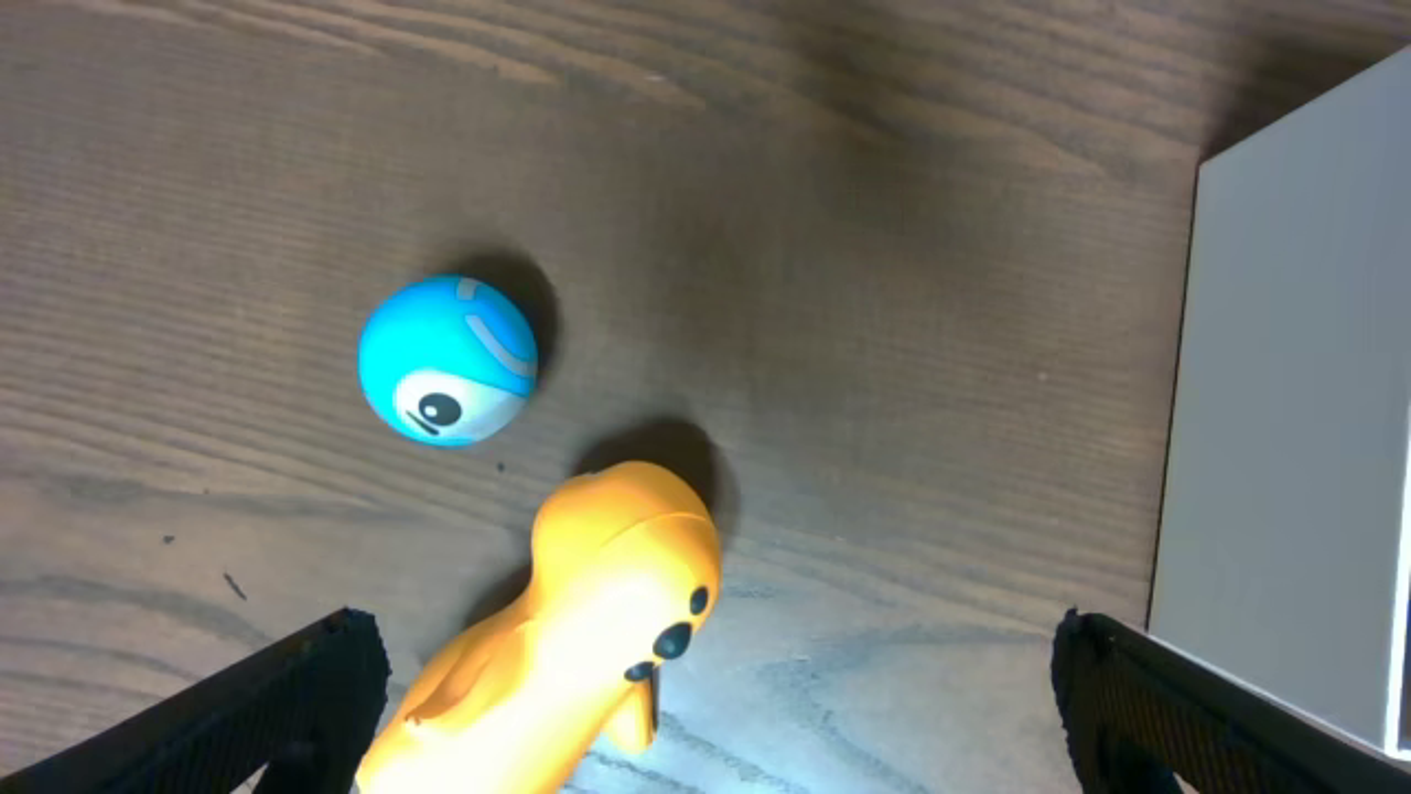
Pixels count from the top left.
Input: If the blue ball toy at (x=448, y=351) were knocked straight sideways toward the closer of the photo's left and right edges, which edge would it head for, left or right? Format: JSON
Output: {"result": "left"}
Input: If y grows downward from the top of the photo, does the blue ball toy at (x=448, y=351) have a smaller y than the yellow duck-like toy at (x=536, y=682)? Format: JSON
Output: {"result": "yes"}
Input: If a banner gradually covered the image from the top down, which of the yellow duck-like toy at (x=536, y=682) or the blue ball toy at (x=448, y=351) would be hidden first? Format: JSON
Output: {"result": "the blue ball toy"}
